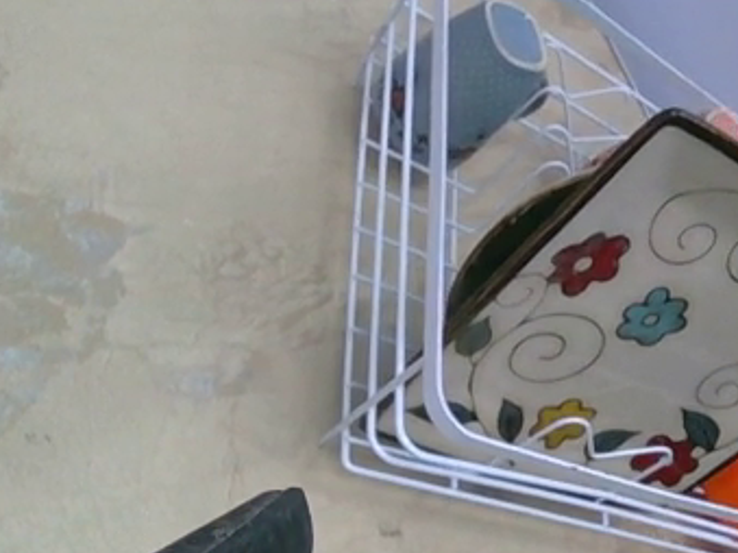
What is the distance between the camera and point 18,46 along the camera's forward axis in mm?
474

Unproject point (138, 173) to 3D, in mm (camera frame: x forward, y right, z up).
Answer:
(478, -103, 47)

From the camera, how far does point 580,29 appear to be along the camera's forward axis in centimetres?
77.5

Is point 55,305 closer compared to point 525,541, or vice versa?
point 55,305

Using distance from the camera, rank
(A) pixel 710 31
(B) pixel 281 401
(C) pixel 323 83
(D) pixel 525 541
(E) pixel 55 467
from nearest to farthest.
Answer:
(E) pixel 55 467 → (B) pixel 281 401 → (D) pixel 525 541 → (C) pixel 323 83 → (A) pixel 710 31

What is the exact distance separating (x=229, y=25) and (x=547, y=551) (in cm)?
34.0

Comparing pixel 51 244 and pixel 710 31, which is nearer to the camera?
pixel 51 244

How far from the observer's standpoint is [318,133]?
1.825 ft

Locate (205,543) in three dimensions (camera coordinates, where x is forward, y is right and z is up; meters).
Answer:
(0.122, -0.020, -0.033)

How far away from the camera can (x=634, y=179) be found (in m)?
0.360

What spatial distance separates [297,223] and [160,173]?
0.072m

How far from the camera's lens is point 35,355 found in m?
0.413

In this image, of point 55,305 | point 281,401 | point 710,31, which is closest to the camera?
point 55,305

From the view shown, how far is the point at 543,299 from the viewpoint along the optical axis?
405 mm

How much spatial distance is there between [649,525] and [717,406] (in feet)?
0.416

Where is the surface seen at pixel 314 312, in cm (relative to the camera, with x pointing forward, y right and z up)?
(49.9, -2.5, -1.9)

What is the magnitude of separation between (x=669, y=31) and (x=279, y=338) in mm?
531

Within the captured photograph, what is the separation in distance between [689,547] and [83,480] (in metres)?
0.378

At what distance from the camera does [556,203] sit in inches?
16.54

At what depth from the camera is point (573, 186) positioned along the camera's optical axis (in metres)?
0.401

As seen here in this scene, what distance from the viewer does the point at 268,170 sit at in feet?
1.719

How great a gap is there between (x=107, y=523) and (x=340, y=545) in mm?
105

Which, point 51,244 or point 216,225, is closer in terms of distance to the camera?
point 51,244
